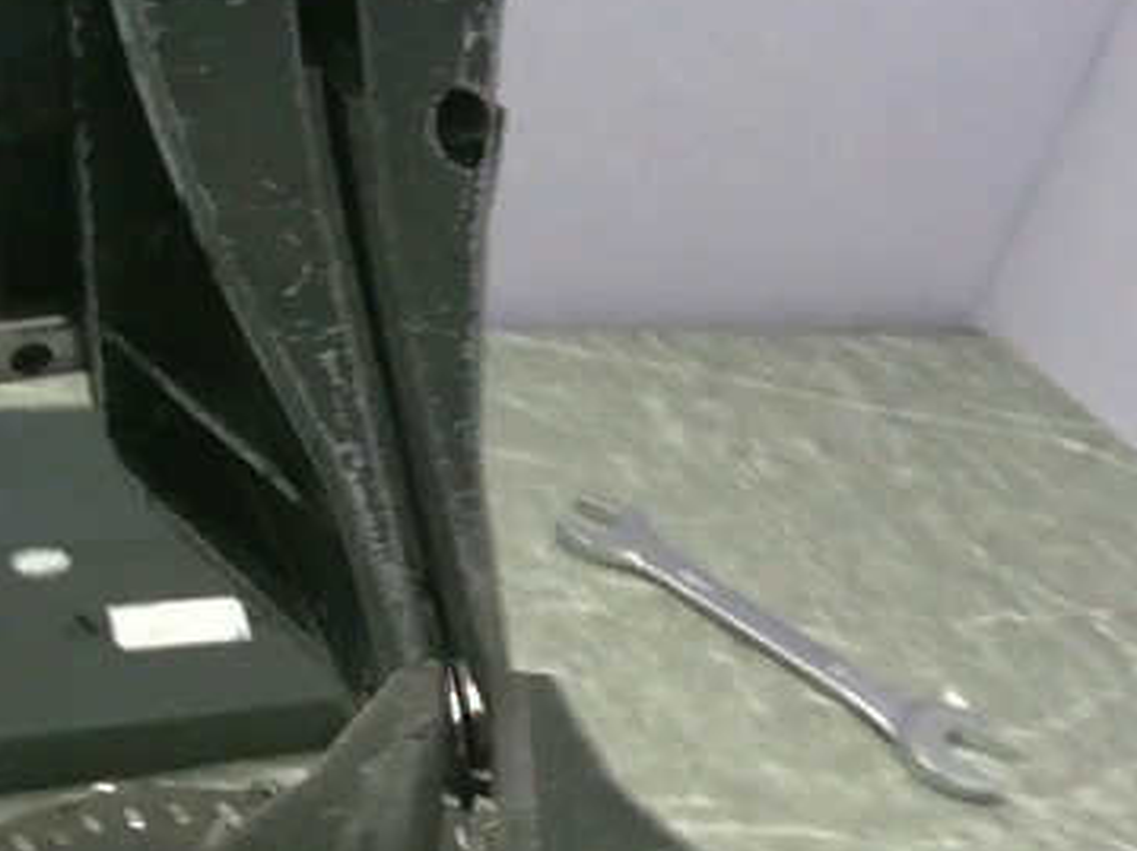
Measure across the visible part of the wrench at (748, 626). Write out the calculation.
Real size ≈ 20.3 cm
Edges: (566, 517), (963, 756)
Size in the image = √((963 - 566)² + (756 - 517)²) = 463 px
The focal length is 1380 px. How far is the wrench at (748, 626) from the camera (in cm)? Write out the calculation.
Depth = focal length × real size / size in the image = 1380 × 20.3 / 463 = 60.5 cm
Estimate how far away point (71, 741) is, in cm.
44.7
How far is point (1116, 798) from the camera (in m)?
0.558
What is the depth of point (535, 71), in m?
0.724
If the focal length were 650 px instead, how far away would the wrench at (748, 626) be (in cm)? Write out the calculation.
Depth = focal length × real size / size in the image = 650 × 20.3 / 463 = 28.5 cm
